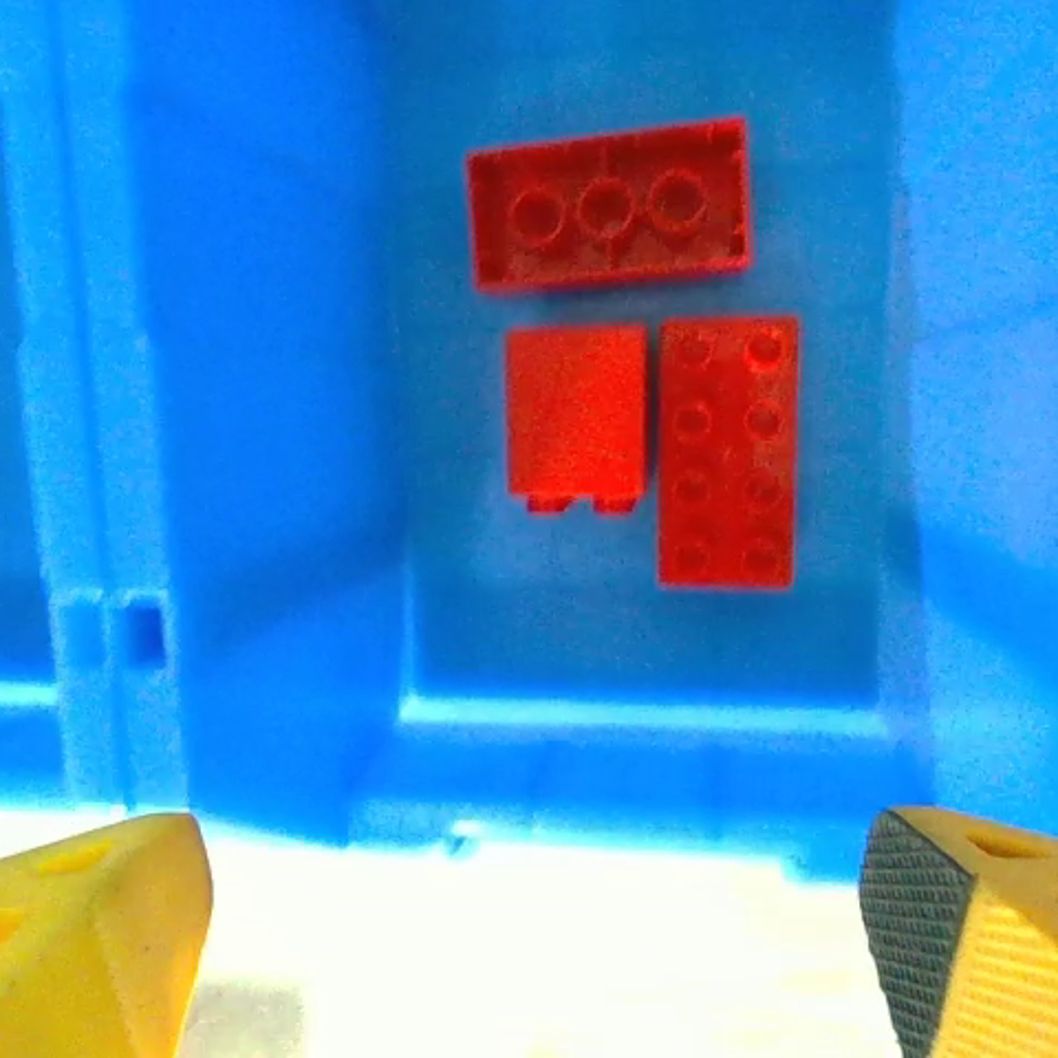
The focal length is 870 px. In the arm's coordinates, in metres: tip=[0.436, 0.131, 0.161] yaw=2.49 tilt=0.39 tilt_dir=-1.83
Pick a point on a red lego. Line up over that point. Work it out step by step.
Red lego: pixel (574, 380)
Going straight down, the gripper lands at: (618, 611)
Error right in the picture ≈ -0.008 m
Error up in the picture ≈ 0.060 m
Picture right, in the arm's axes = (cos(yaw), sin(yaw)) = (cos(2.49), sin(2.49)) = (-0.795, 0.606)
Picture up, in the arm's axes = (-sin(yaw), cos(yaw)) = (-0.606, -0.795)
Move = error right × picture right + error up × picture up = -0.008 × (-0.795, 0.606) + 0.060 × (-0.606, -0.795) = (-0.030, -0.053) m
Target = tip + move = (0.436, 0.131) + (-0.030, -0.053) = (0.406, 0.078) m
Length of the move = √((-0.030)² + (-0.053)²) = 0.061 m
Lined up to begin with (within 0.02 m)? 0.061 ≥ 0.02, so no
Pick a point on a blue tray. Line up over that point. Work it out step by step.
Blue tray: pixel (177, 538)
Going straight down, the gripper lands at: (618, 611)
Error right in the picture ≈ -0.063 m
Error up in the picture ≈ 0.031 m
Picture right, in the arm's axes = (cos(yaw), sin(yaw)) = (cos(2.49), sin(2.49)) = (-0.795, 0.606)
Picture up, in the arm's axes = (-sin(yaw), cos(yaw)) = (-0.606, -0.795)
Move = error right × picture right + error up × picture up = -0.063 × (-0.795, 0.606) + 0.031 × (-0.606, -0.795) = (0.031, -0.063) m
Target = tip + move = (0.436, 0.131) + (0.031, -0.063) = (0.467, 0.068) m
Length of the move = √(0.031² + (-0.063)²) = 0.070 m
Lined up to begin with (within 0.02 m)? 0.070 ≥ 0.02, so no
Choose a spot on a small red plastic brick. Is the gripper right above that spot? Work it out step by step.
Small red plastic brick: pixel (649, 203)
Going straight down, the gripper lands at: (618, 611)
Error right in the picture ≈ 0.009 m
Error up in the picture ≈ 0.100 m
Picture right, in the arm's axes = (cos(yaw), sin(yaw)) = (cos(2.49), sin(2.49)) = (-0.795, 0.606)
Picture up, in the arm's axes = (-sin(yaw), cos(yaw)) = (-0.606, -0.795)
Move = error right × picture right + error up × picture up = 0.009 × (-0.795, 0.606) + 0.100 × (-0.606, -0.795) = (-0.068, -0.074) m
Target = tip + move = (0.436, 0.131) + (-0.068, -0.074) = (0.368, 0.057) m
Length of the move = √((-0.068)² + (-0.074)²) = 0.100 m
Lined up (within 0.02 m)? 0.100 ≥ 0.02, so no
